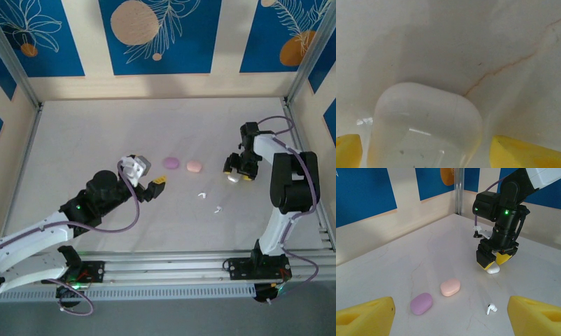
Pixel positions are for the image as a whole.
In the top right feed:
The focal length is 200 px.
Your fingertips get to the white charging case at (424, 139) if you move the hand 0 centimeters to the left, 2 centimeters up and 2 centimeters back.
